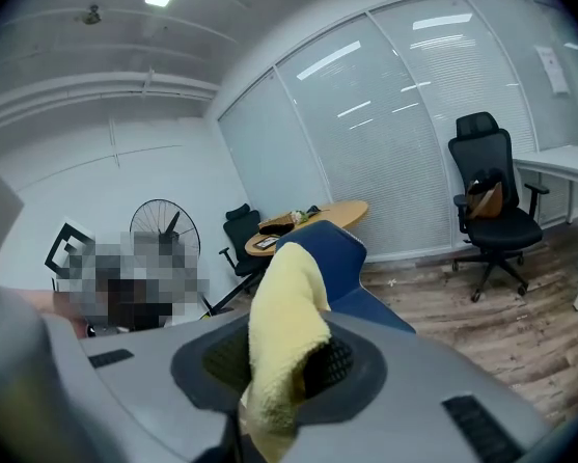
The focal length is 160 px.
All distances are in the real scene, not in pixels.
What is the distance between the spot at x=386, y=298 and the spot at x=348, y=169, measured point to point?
Approximately 112.6 cm.
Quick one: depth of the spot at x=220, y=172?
The depth is 193.0 cm.
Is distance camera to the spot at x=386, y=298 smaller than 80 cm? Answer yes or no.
no
